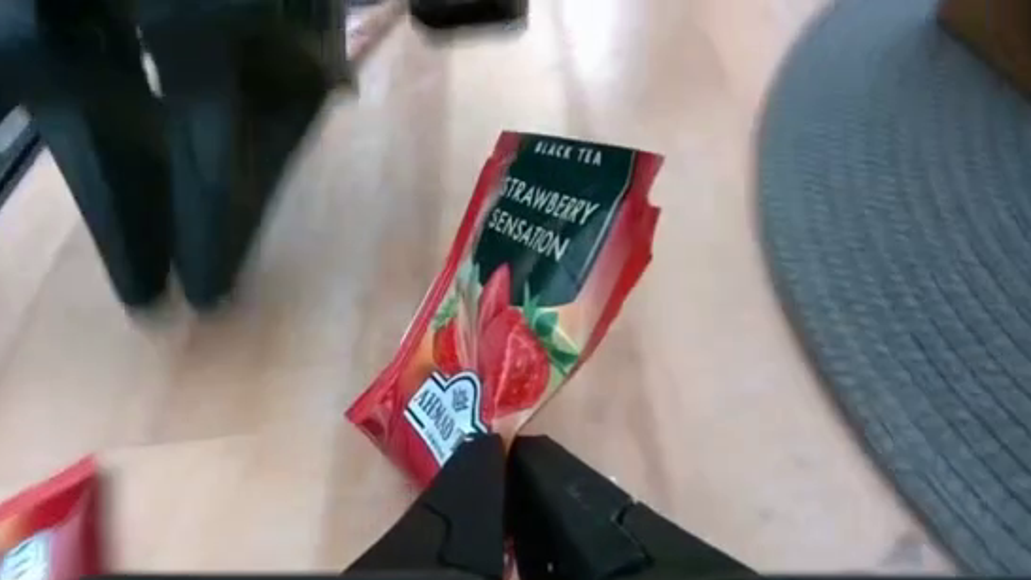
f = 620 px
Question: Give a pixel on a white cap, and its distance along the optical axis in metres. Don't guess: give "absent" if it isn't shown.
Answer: absent

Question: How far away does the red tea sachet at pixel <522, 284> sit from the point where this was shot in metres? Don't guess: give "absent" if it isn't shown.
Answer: 0.117

